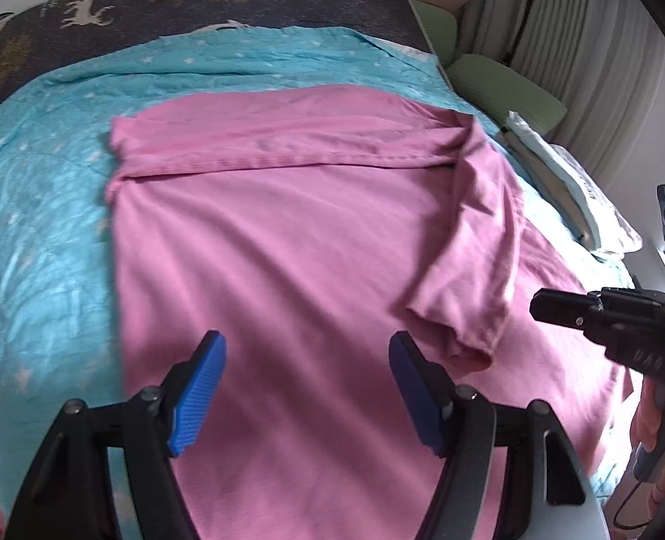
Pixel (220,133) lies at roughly 24 cm from the camera.
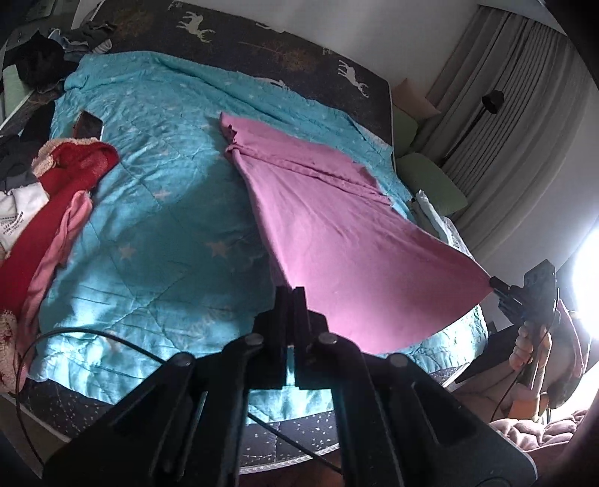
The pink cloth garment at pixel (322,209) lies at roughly 36 cm from the camera.
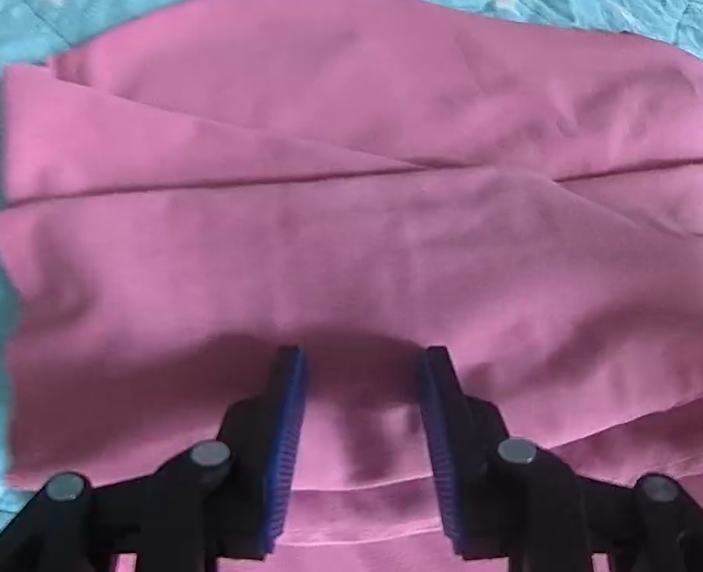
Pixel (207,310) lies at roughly 13 cm from the camera.
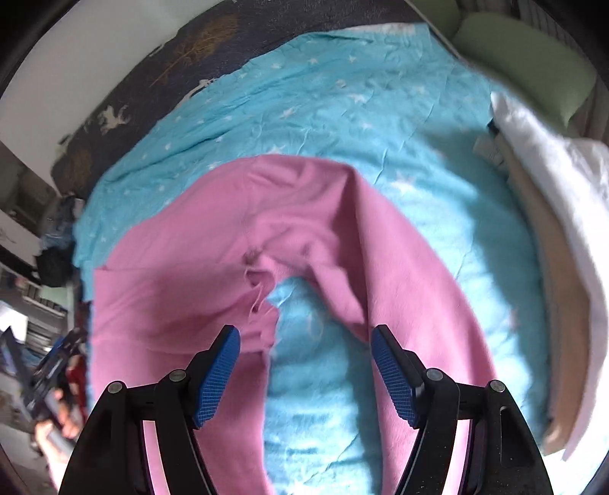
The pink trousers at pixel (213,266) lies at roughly 19 cm from the camera.
